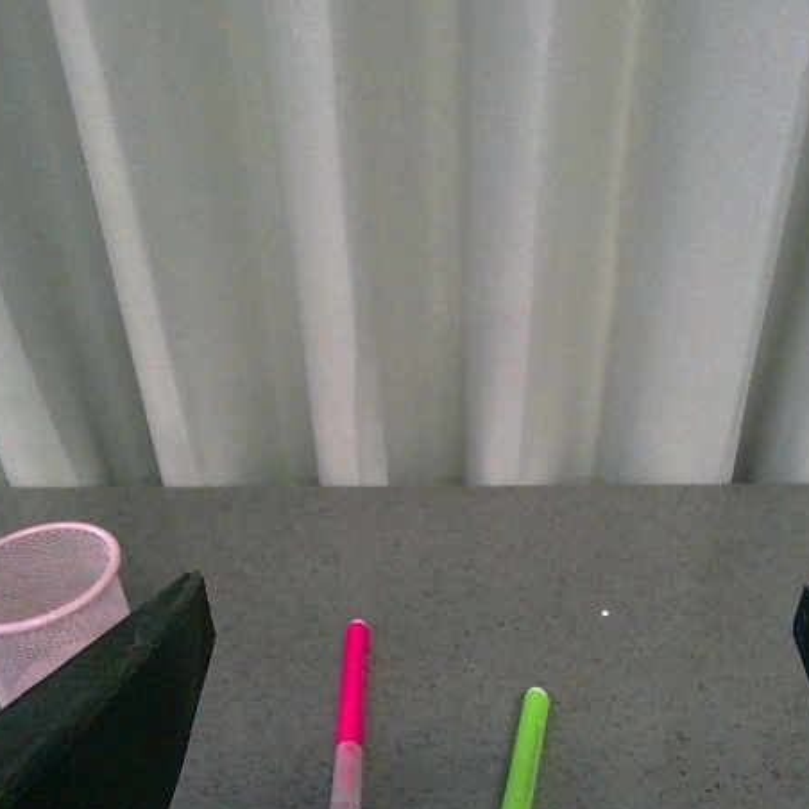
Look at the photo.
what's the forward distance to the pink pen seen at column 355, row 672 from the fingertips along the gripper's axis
about 23.2 cm

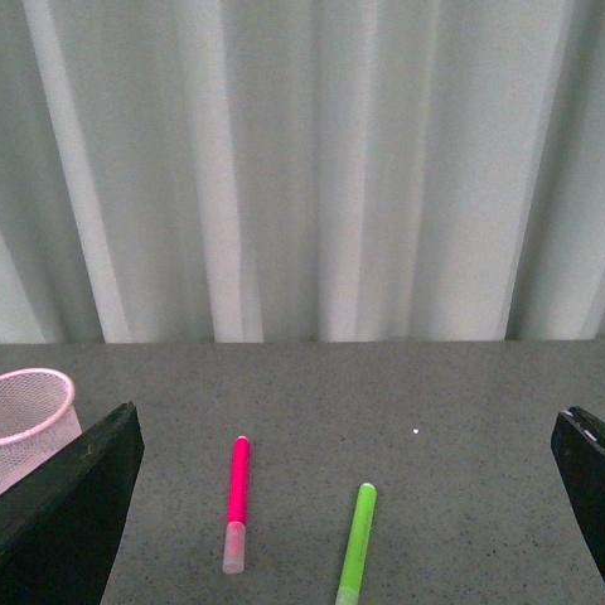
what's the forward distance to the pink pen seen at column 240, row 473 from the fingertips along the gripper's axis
about 23.3 cm

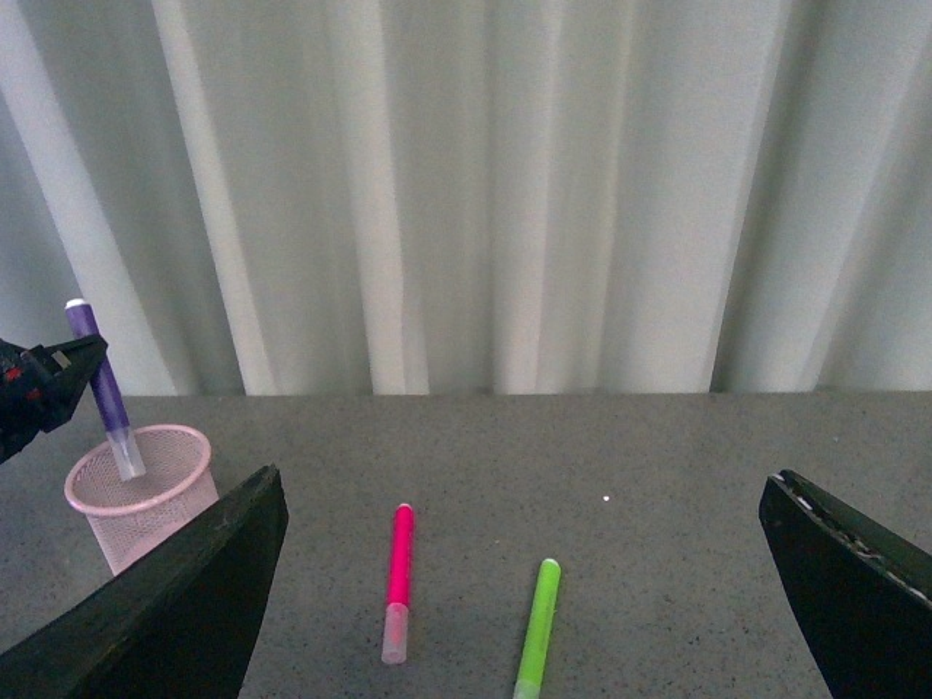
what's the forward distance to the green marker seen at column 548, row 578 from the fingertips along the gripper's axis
about 20.2 cm

